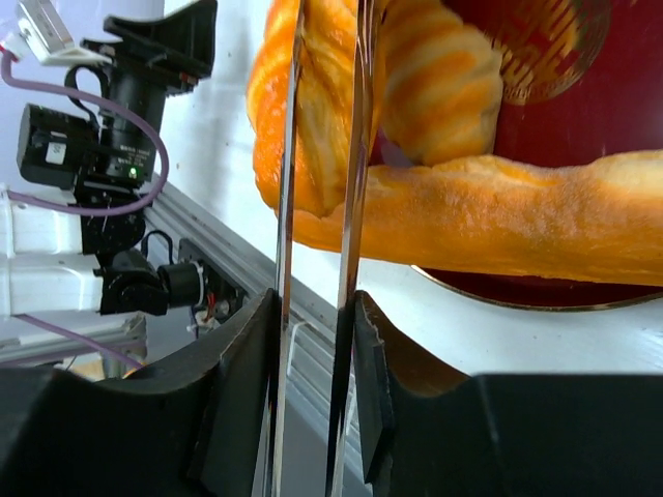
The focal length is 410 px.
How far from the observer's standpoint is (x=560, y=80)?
22.0 centimetres

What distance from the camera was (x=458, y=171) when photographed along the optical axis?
0.201 m

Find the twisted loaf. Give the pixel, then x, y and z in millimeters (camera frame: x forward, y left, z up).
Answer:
(322, 104), at (151, 3, 56)

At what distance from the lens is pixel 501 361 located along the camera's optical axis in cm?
26.2

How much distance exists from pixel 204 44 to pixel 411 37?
0.275m

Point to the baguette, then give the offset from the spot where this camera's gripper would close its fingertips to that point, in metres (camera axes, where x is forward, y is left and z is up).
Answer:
[497,222], offset (0.028, -0.079, 0.031)

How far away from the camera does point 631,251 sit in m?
0.145

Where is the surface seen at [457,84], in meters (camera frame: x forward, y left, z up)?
(0.224, -0.070, 0.095)

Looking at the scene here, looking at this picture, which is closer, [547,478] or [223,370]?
[547,478]

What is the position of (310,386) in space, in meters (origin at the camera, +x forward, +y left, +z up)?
(0.426, 0.023, -0.139)

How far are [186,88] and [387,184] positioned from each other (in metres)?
0.318

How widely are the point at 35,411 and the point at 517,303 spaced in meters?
0.229

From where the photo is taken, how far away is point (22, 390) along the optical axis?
1.31 inches

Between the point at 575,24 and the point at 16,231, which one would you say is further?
the point at 16,231

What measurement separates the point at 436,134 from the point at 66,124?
1.156 feet

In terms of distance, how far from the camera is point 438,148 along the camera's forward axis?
9.52 inches

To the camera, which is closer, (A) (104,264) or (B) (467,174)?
(B) (467,174)

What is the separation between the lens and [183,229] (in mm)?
662

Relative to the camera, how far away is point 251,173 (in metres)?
0.481
